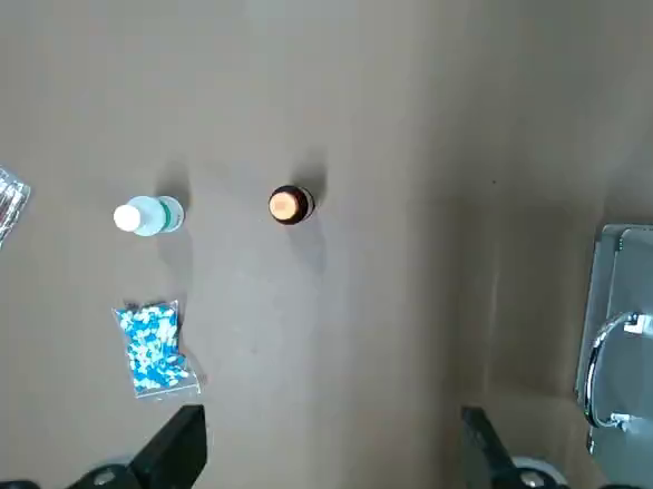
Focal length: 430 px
Query: up/down in my cam frame to face the white bottle
Answer in JSON.
Result: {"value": "up"}
Query: how far forward along the gripper's axis is the curved chrome handle relative to the finger tips
(Unit: meters) Round it. Answer in JSON.
Result: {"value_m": 0.23}
Query: Determine the axial distance between the fingertips and the white bottle. (Unit: meters) Round it. Answer in JSON.
Result: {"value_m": 0.33}
Query: The white bottle sideways from the fingers: how far (meters)? Round it. Answer in JSON. Positive means right.
Result: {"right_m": -0.23}
